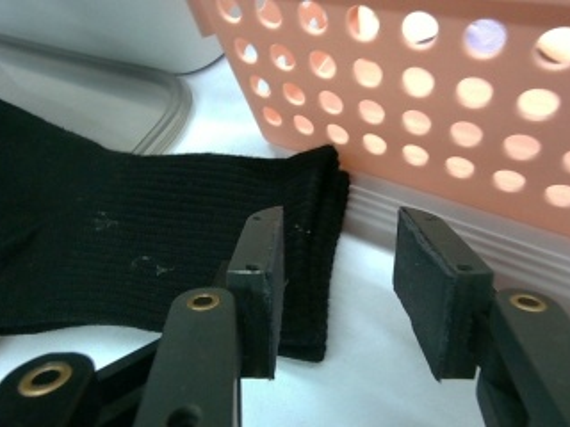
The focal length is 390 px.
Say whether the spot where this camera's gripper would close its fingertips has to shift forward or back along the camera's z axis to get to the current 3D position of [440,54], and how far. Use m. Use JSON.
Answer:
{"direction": "back", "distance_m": 0.019}

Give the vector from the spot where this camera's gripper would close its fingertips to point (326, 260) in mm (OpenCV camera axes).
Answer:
(-1, 9, 17)

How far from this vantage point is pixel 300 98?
0.137m

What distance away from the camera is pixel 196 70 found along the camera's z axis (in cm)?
22.3

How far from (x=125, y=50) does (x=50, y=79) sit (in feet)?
0.228

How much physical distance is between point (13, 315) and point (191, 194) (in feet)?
0.259

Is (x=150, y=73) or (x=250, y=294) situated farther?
(x=150, y=73)

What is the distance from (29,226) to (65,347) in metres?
0.060

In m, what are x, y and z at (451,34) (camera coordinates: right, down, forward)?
(0.039, -0.041, 0.087)

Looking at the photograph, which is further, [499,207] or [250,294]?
[499,207]

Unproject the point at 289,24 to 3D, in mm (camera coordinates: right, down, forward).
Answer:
(1, -55, 111)

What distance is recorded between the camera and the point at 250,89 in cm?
14.9

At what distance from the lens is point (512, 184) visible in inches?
4.51

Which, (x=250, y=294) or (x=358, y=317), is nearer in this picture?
(x=250, y=294)

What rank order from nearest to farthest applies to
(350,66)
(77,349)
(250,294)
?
(250,294), (350,66), (77,349)

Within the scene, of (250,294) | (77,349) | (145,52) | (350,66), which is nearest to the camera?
(250,294)

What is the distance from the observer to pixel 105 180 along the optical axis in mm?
177

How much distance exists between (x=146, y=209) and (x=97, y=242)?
2.4cm

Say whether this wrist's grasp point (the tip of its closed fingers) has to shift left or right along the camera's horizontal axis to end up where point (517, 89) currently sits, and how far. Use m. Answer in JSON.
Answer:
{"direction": "right", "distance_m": 0.040}

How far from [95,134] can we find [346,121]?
0.147m

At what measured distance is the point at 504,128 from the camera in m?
0.100

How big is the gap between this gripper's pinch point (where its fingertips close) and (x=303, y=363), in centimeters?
4.2

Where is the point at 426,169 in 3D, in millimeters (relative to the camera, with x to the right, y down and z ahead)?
(49, -15, 131)

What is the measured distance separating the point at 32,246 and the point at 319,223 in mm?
124

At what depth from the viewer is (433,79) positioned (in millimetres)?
100

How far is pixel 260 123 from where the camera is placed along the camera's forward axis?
0.166 meters

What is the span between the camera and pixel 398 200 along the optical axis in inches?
5.75
